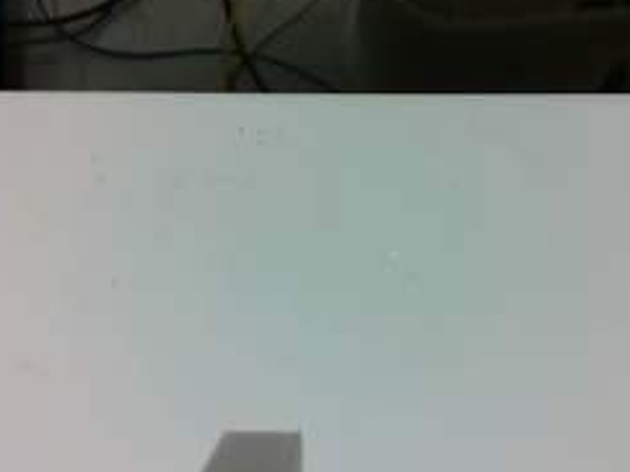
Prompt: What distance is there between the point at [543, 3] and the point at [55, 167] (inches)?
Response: 26

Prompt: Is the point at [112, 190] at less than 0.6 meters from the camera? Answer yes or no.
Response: yes

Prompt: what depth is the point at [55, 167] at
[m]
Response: 0.32

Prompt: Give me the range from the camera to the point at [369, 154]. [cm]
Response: 32

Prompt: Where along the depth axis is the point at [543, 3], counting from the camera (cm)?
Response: 83

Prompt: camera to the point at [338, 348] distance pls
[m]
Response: 0.32

